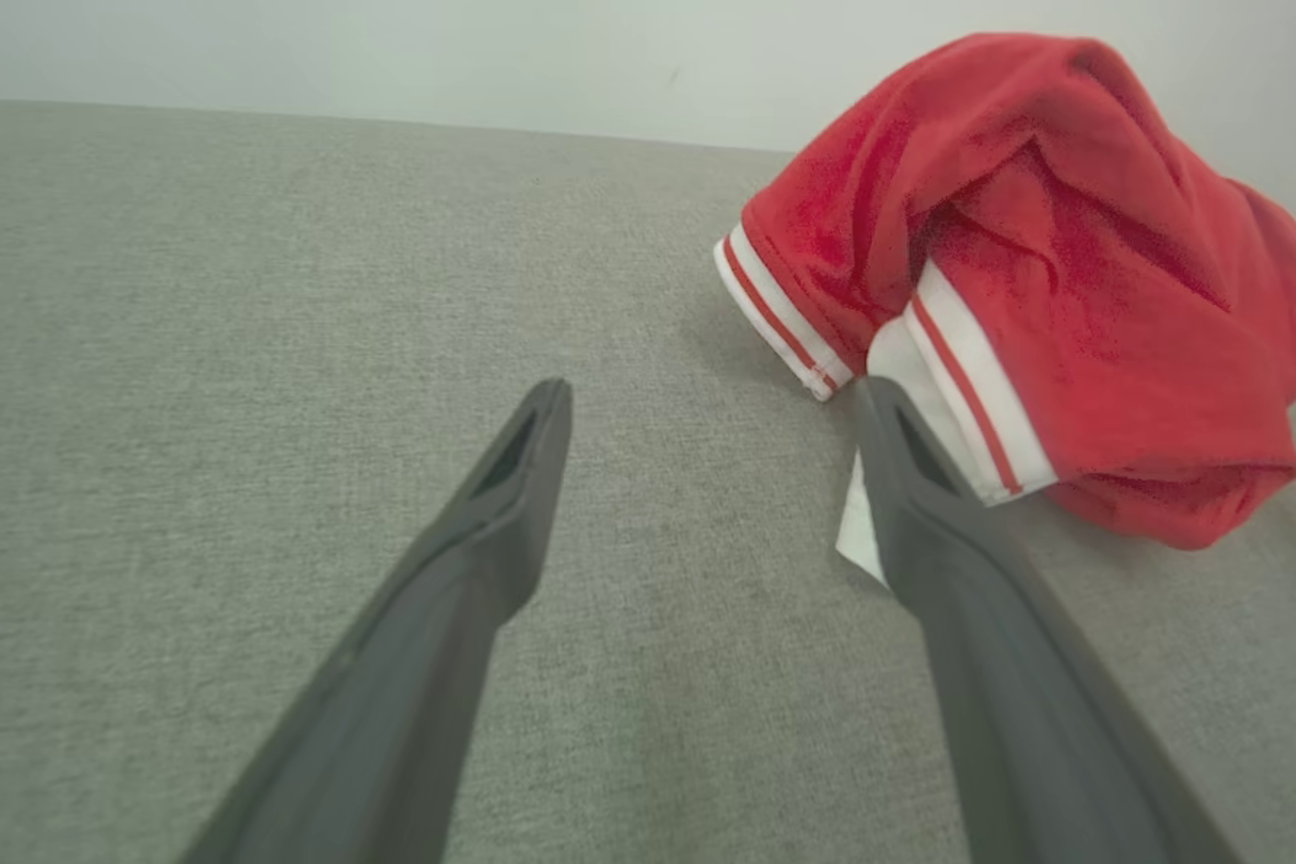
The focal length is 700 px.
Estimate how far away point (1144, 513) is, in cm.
20.5
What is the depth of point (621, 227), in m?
0.314
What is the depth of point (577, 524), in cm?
18.8
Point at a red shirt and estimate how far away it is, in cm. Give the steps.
Position in the image: (1080, 262)
Edges: (846, 111), (1261, 501)
Span in pixels = sqrt((1261 - 846)^2 + (501 - 111)^2) = 569 px
Real span: about 16.4 cm
Distance = focal length * real span / span in pixels = 700 * 16.4 / 569 = 20.2 cm
